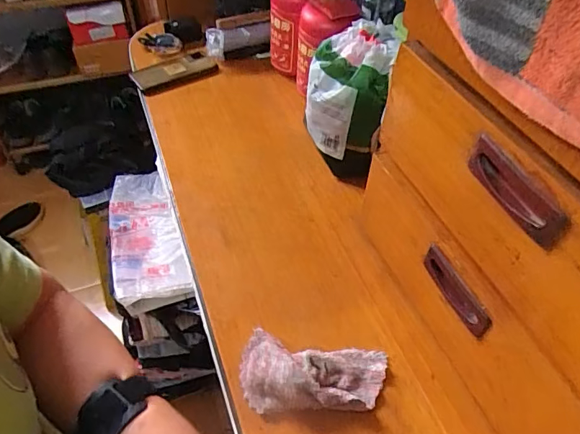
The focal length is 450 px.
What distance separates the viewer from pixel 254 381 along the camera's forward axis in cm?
49.9

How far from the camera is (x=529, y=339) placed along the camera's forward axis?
0.397m

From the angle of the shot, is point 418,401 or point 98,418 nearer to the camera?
point 98,418

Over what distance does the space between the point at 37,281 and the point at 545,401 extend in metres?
0.429

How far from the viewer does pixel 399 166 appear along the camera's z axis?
1.757ft

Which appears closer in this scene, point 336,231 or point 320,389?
point 320,389

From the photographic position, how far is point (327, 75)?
690mm

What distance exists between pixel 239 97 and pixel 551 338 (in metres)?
0.745

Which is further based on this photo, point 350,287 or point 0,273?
point 350,287

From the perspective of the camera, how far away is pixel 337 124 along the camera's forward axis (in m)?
0.688

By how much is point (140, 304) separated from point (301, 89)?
1.829ft

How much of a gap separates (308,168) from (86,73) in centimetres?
157.8

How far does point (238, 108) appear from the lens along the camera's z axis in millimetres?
924

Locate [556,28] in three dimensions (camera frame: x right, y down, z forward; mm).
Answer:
(159, -112, 278)

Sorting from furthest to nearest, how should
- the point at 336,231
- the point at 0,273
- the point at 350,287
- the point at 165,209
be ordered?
the point at 165,209 > the point at 336,231 > the point at 350,287 > the point at 0,273

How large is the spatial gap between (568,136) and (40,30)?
2181mm

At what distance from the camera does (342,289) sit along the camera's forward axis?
1.970 feet

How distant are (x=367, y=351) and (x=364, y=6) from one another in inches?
25.39

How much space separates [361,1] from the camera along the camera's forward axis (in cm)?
86.3

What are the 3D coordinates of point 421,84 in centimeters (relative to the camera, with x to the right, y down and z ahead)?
(12.6, -12.8, 44.4)

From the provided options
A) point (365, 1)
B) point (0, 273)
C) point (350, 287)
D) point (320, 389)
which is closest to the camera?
point (0, 273)

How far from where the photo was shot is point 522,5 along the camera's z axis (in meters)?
0.296

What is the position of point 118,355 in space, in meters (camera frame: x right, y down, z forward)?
(-0.132, 0.107, 0.345)
